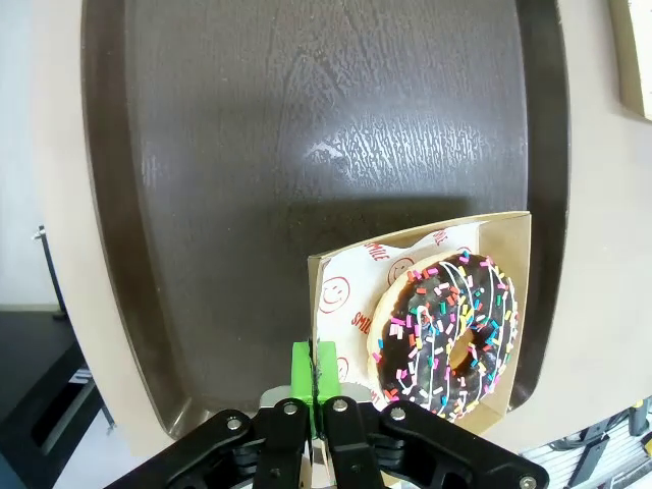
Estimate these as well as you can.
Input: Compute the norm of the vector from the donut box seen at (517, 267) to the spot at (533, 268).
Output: 0.064 metres
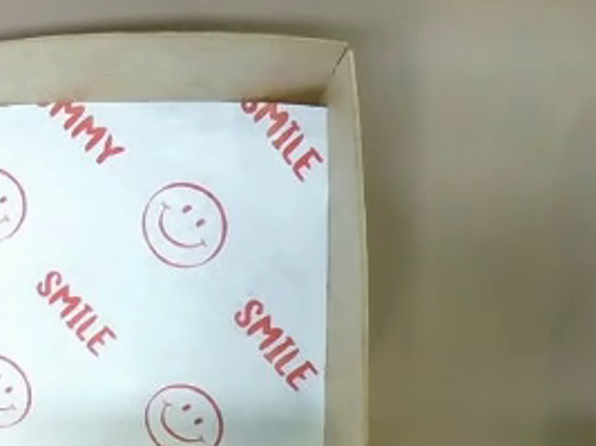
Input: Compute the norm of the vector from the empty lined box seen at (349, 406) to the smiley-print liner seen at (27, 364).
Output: 0.072 metres
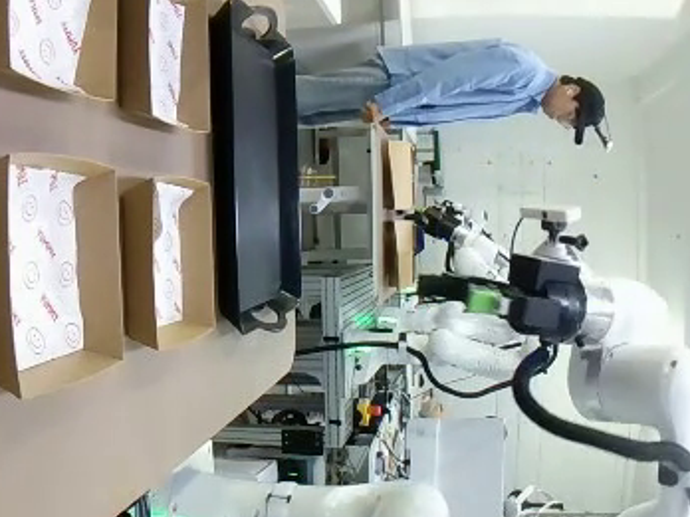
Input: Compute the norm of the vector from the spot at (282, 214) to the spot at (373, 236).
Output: 1.501 metres
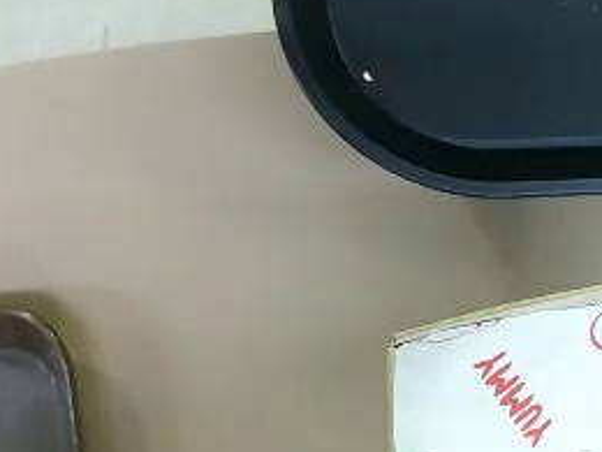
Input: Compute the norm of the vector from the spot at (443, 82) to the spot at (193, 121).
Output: 0.152 metres
